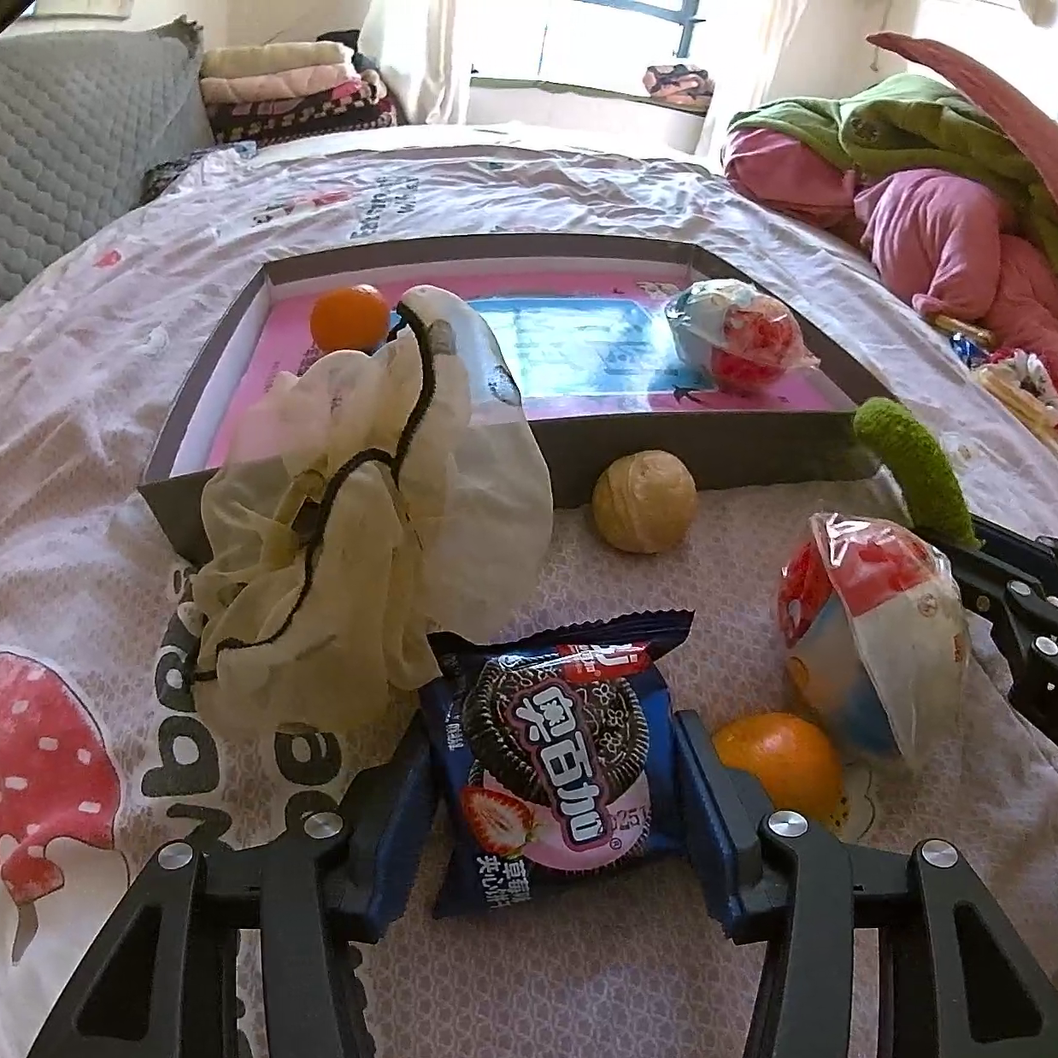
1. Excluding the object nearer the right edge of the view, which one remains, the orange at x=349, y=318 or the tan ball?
The orange.
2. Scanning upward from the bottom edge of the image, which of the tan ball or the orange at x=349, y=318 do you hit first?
The tan ball.
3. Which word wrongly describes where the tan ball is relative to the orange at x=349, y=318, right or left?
Left.
